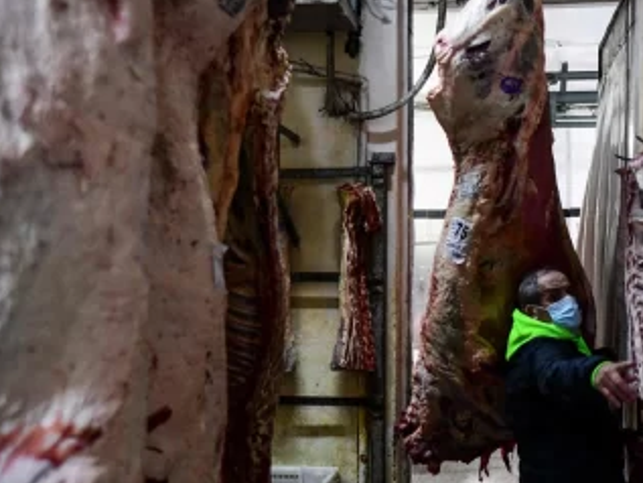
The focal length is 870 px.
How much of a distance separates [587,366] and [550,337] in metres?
0.25

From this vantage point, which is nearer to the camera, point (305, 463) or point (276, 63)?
point (276, 63)

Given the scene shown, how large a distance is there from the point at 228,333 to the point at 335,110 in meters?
2.54

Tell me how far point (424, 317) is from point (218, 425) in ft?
7.01

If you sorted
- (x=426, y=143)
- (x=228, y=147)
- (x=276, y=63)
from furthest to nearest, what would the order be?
(x=426, y=143) > (x=276, y=63) > (x=228, y=147)

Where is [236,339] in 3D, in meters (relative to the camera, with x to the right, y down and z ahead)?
(-0.19, 0.22, 1.95)

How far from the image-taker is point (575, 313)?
9.68 feet

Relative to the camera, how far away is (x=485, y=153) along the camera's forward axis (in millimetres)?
3292

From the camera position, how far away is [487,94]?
10.5ft

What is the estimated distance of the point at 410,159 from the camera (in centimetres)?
446

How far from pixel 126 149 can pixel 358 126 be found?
3.32 metres

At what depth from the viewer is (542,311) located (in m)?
3.03

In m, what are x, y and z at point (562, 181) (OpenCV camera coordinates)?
(2.25, -0.55, 7.96)

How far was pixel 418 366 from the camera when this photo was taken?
3.46 metres

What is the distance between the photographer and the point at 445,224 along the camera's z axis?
3367 millimetres

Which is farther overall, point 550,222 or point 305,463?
point 305,463

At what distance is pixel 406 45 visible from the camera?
443cm

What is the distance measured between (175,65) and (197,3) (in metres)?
0.10

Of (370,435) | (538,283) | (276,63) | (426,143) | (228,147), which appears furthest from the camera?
(426,143)

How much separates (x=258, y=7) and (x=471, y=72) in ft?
5.26

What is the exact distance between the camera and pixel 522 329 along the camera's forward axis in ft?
9.87

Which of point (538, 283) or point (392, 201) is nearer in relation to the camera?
point (538, 283)

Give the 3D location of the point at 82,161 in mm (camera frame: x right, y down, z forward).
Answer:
(-266, -87, 1015)
